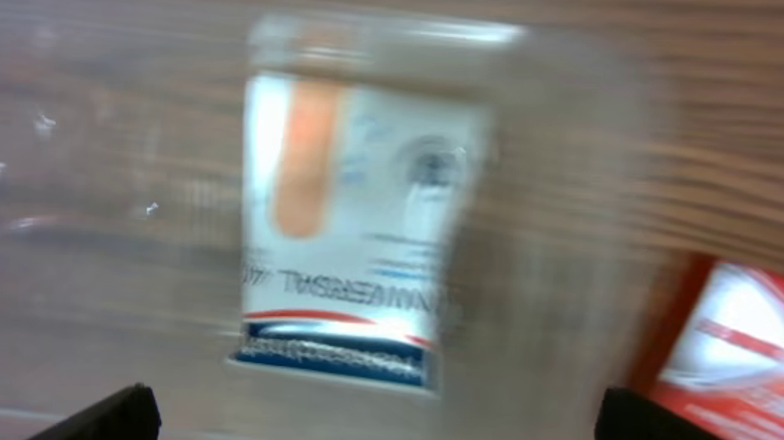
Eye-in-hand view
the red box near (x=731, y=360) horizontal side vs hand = right
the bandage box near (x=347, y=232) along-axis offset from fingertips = 7.8 cm
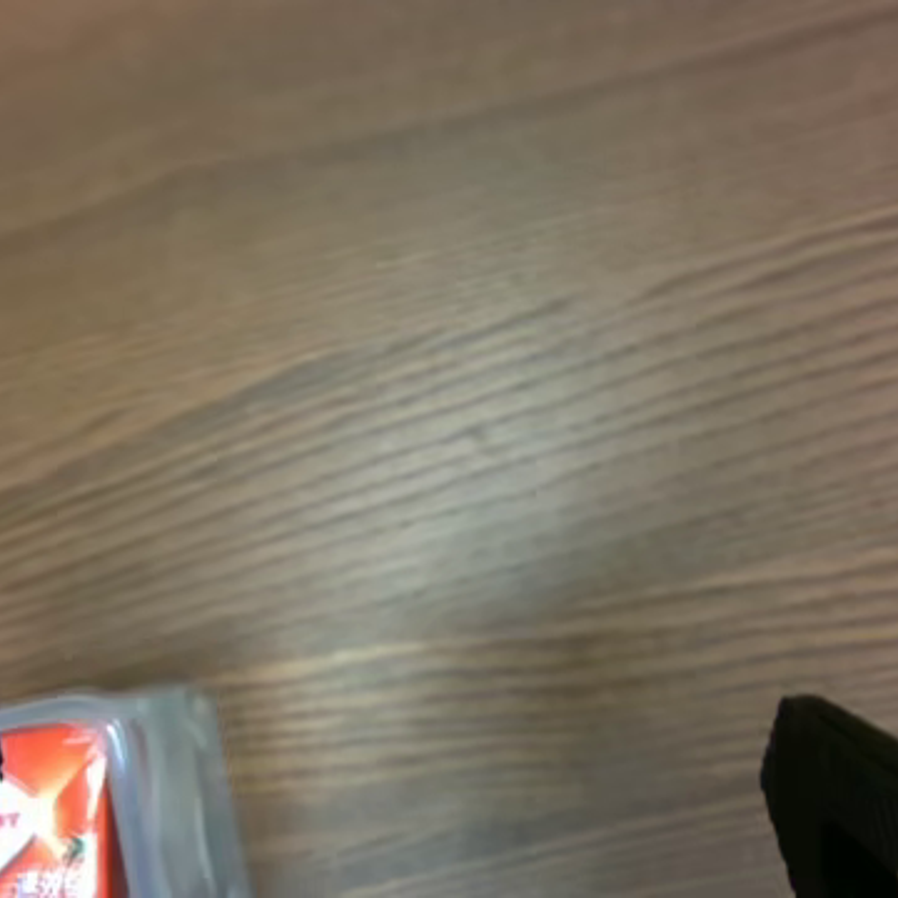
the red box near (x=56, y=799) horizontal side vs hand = left
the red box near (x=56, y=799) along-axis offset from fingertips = 11.7 cm
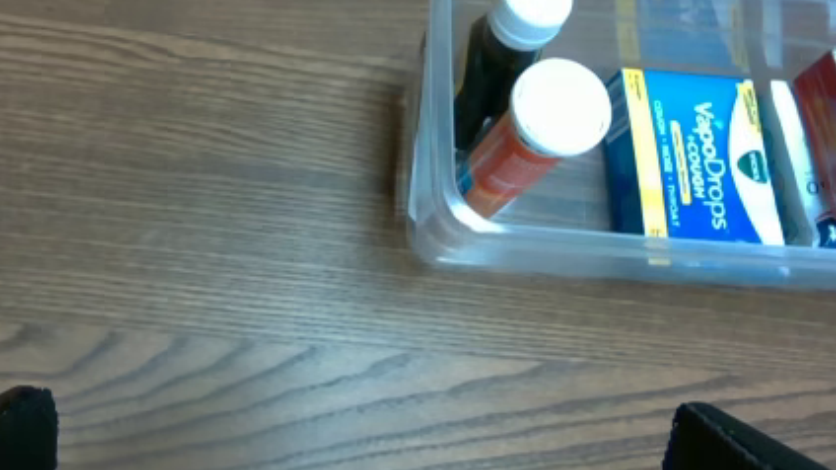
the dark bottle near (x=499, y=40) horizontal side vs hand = right
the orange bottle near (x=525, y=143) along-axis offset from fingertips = 13.2 cm
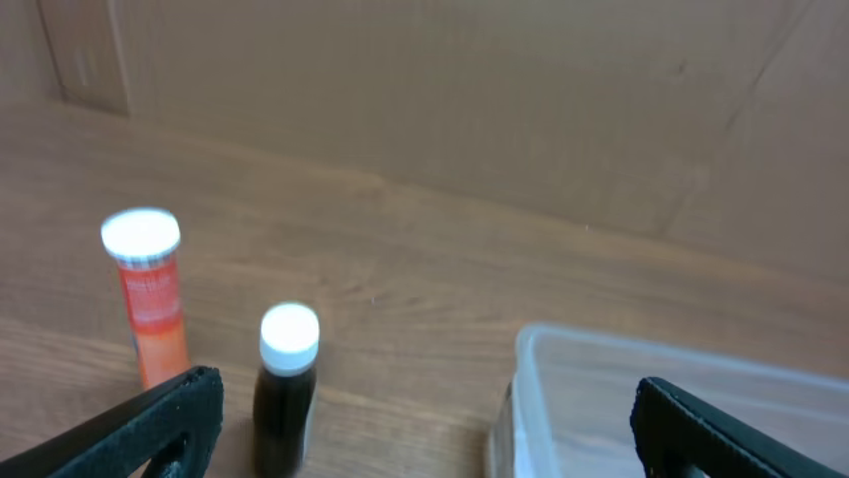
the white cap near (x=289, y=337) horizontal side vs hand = left
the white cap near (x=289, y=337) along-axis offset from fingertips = 11.0 cm
